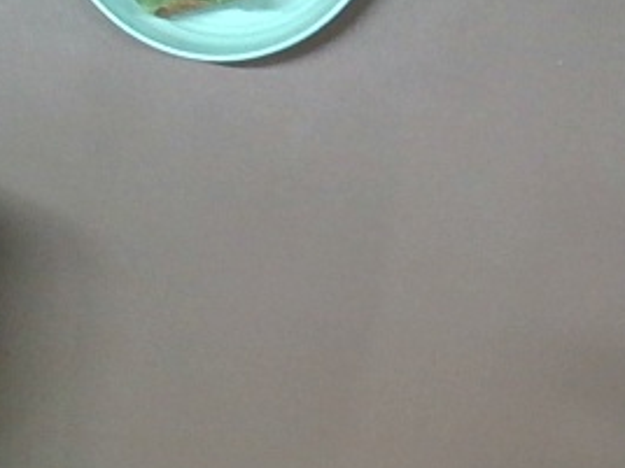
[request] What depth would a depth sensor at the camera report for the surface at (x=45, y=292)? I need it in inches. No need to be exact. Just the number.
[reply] 24
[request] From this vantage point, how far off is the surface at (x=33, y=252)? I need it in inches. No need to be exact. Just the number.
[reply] 24
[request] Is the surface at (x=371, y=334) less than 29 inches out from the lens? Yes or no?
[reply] yes
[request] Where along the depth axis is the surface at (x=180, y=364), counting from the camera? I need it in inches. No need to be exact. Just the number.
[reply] 23
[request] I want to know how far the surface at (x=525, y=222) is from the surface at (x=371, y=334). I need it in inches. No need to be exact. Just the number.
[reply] 5
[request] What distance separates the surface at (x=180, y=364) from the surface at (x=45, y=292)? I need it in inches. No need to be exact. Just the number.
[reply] 4
